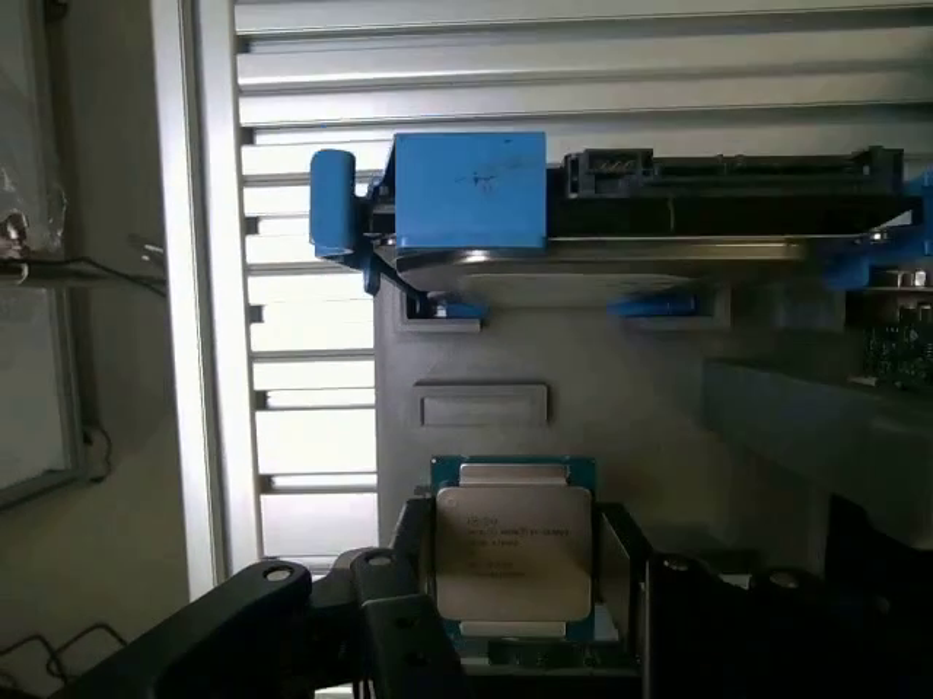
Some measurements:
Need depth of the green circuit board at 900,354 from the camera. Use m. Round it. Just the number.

0.21

